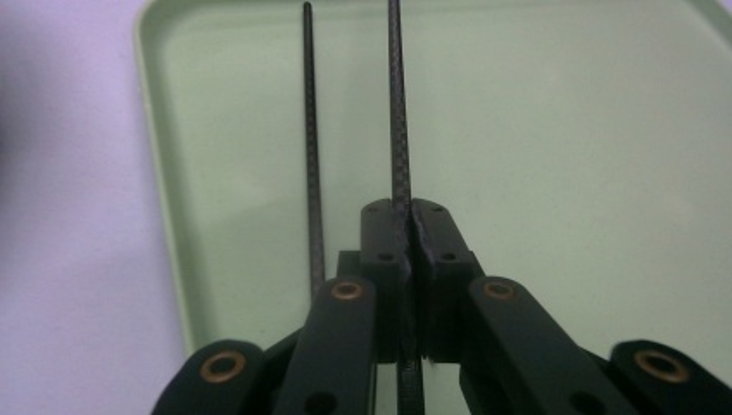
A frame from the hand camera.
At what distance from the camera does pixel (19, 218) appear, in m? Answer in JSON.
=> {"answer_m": 0.125}
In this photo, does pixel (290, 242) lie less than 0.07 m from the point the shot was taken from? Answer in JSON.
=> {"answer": false}
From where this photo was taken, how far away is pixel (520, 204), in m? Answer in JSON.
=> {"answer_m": 0.169}
